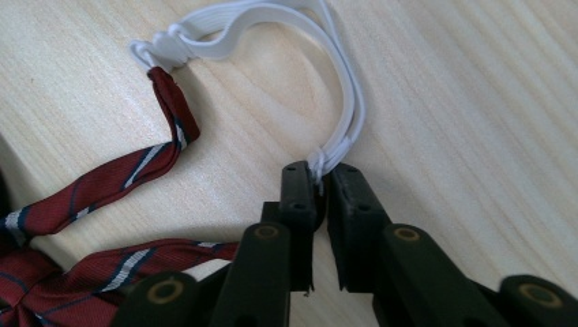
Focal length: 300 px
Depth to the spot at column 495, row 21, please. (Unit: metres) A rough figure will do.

~0.10 metres

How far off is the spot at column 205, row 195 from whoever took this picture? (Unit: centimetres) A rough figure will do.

~12 centimetres

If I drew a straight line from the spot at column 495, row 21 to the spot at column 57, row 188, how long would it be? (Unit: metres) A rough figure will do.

~0.18 metres

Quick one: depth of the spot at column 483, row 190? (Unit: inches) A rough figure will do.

~4 inches

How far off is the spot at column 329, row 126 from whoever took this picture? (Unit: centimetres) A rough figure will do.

~11 centimetres

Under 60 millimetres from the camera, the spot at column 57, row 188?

nope

